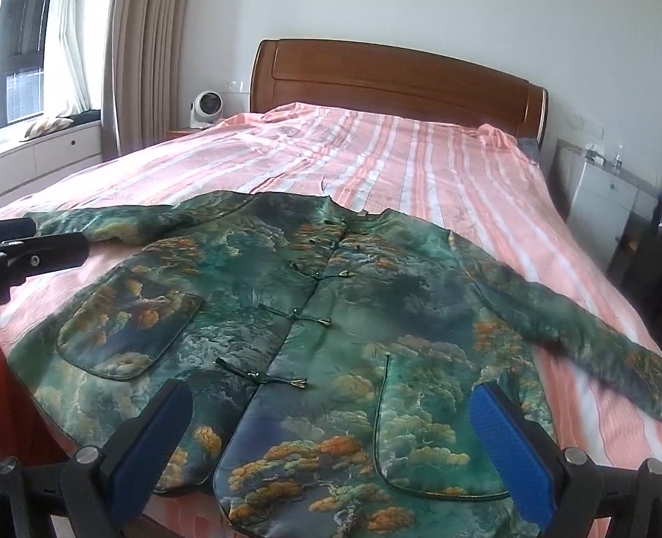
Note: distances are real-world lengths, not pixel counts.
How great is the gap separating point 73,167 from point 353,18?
204.0 centimetres

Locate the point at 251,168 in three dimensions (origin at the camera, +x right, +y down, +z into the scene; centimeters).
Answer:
(-22.3, -28.5, 90.3)

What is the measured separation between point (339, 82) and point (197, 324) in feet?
6.190

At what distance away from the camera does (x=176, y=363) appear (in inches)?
10.65

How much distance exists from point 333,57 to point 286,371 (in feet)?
6.555

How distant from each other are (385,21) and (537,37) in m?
0.963

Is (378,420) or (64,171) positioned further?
(64,171)

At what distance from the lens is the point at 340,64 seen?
1750 millimetres

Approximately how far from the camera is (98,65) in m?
1.611

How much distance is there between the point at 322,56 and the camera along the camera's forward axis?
1.755 meters

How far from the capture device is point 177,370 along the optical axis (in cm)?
26.3

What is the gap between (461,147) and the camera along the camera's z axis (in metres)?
1.569

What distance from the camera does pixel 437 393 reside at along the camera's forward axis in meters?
0.273

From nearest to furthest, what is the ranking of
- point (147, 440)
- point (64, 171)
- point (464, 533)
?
point (147, 440)
point (464, 533)
point (64, 171)

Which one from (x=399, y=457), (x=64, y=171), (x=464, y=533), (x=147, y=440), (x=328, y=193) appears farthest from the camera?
(x=64, y=171)

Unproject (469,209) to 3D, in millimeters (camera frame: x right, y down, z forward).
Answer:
(387, -169, 882)

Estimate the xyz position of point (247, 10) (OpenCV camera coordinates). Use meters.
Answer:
(-0.568, -1.813, 1.784)

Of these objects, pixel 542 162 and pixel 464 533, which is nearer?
pixel 464 533

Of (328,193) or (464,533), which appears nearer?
(464,533)

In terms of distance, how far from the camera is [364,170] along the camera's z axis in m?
1.048

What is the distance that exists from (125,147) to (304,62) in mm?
1324

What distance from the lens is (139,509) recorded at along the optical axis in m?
0.059

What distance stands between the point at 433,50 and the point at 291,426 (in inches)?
84.07
